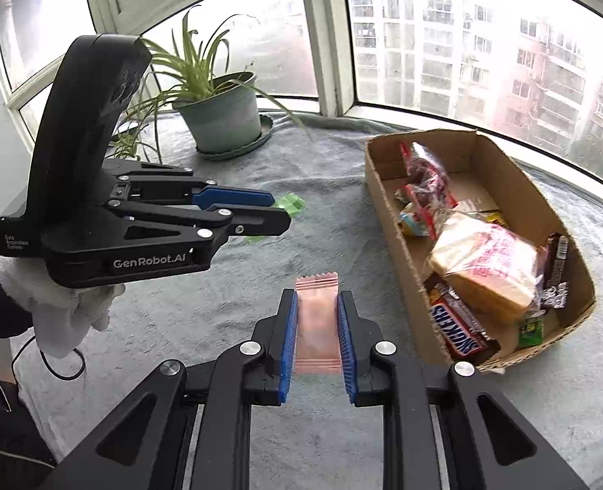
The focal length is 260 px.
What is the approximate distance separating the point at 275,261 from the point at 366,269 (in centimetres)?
9.1

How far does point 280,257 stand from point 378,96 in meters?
0.337

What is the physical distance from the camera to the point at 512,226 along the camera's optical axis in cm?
22.6

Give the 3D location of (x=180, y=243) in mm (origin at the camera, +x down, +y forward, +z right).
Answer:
(0, 109, -54)

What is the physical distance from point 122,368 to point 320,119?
467mm

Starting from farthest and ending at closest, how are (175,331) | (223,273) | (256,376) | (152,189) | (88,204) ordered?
(223,273), (175,331), (152,189), (88,204), (256,376)

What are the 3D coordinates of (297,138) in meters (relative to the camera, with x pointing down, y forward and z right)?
(-0.176, 0.411, -0.007)

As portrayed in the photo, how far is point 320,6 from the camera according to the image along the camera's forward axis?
0.265 m

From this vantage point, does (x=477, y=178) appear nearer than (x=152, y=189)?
No

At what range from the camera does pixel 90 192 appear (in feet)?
0.353

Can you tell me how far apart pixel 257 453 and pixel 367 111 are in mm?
494

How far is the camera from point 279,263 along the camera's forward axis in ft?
0.864

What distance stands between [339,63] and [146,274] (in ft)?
1.342

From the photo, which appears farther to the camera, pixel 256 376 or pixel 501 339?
pixel 501 339

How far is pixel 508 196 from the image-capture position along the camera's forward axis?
0.744ft

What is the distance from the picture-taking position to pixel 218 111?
0.342m

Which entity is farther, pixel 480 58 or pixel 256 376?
pixel 480 58

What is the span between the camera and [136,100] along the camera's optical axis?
66.9cm

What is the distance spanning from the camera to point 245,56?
453mm

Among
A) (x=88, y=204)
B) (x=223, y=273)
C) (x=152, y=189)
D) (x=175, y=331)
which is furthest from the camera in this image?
(x=223, y=273)

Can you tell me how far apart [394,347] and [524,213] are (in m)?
0.253

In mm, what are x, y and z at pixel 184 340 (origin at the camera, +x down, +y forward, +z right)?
(93, 223, -113)

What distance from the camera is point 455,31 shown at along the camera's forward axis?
230 mm
